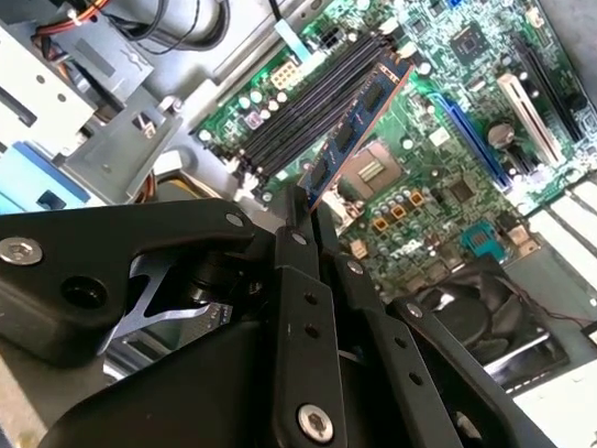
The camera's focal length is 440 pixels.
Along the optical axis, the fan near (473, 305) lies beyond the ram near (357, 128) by 17.6 cm.
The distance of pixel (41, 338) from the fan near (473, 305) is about 30.9 cm.
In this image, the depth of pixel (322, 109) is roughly 32.8 cm.
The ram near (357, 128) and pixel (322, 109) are 19.1 cm apart.
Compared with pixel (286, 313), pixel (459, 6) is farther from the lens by 21.6 cm.
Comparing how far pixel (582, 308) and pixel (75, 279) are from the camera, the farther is pixel (582, 308).
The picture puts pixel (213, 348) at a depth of 7.6 cm.
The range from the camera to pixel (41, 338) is 6.4 cm.
